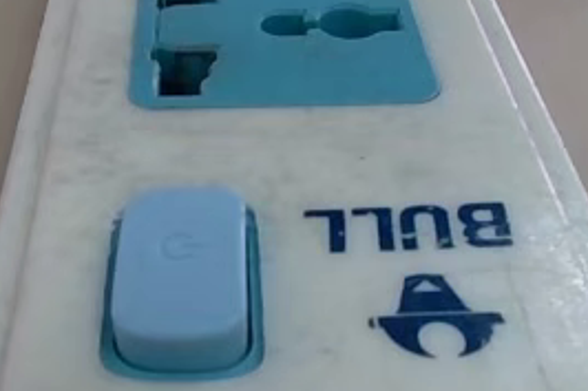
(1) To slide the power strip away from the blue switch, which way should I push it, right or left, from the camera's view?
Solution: right
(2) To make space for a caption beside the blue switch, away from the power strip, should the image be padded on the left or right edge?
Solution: left
